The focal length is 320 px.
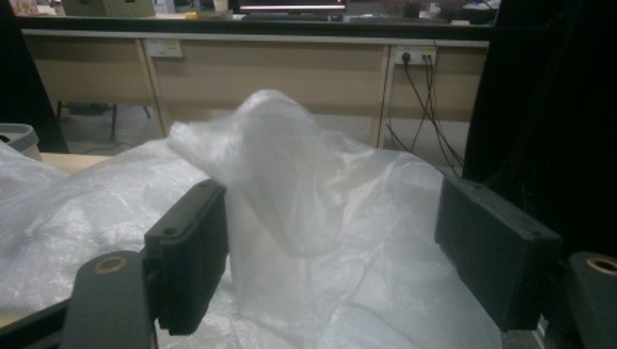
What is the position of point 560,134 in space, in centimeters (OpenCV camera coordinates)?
(80.3, -12.8, 99.6)

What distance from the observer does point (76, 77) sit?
1671 millimetres

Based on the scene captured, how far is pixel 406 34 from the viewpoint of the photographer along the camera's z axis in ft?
3.37

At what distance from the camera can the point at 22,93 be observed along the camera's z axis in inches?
46.37

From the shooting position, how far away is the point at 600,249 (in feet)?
3.11

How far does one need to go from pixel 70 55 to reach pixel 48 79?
0.731 ft

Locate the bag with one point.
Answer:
[291, 181]

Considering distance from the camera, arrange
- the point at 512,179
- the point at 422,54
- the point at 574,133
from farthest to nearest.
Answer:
the point at 422,54
the point at 512,179
the point at 574,133

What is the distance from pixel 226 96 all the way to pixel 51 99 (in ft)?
3.32

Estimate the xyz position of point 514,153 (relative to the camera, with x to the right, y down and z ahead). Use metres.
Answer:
(0.731, -0.076, 1.114)

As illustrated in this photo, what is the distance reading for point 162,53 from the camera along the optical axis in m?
1.55

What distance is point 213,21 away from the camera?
108.6cm

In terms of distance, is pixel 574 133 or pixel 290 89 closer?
pixel 574 133

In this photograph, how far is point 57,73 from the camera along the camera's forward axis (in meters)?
1.67

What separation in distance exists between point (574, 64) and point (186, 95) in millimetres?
1611

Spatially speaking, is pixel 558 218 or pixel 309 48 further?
pixel 309 48

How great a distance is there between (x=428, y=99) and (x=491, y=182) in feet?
1.66

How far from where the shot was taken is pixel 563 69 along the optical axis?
2.995ft
